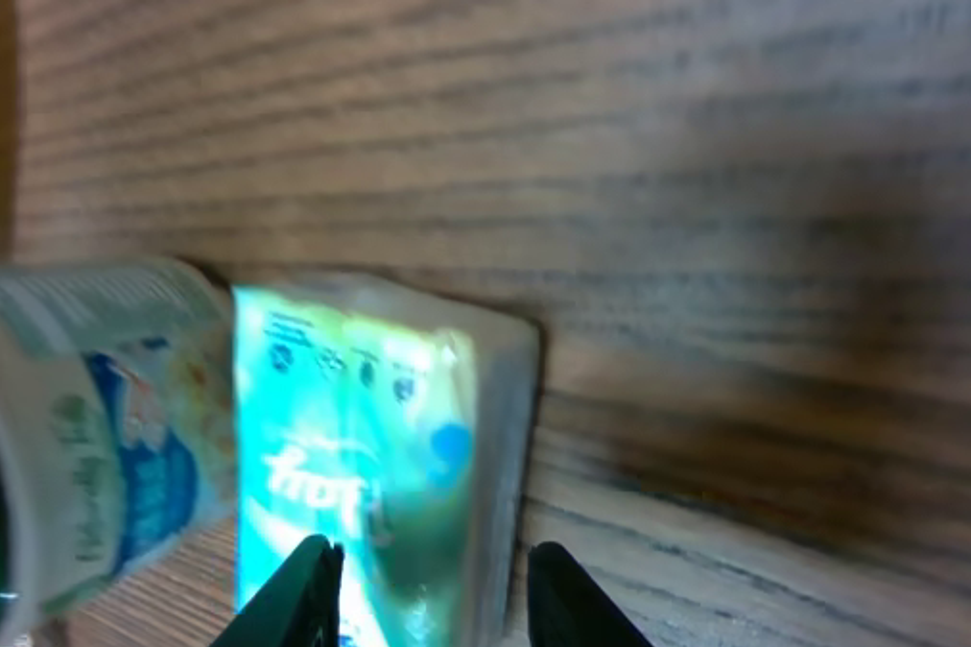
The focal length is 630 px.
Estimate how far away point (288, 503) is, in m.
0.11
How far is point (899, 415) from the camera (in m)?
0.09
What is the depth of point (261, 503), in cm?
11.0
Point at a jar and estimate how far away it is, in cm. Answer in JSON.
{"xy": [41, 432], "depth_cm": 9.3}
